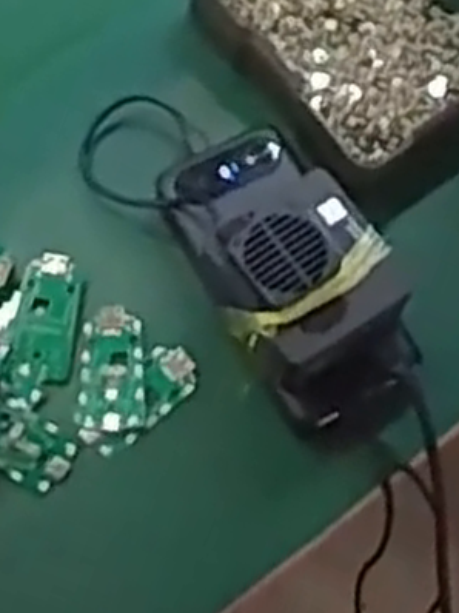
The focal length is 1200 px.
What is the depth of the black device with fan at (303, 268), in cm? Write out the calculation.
Edges: (214, 143), (388, 422)
Real size: about 15.9 cm
Size in the image = sqrt((388 - 214)^2 + (422 - 143)^2) = 329 px
Depth = focal length * real size / size in the image = 1200 * 15.9 / 329 = 58.0 cm
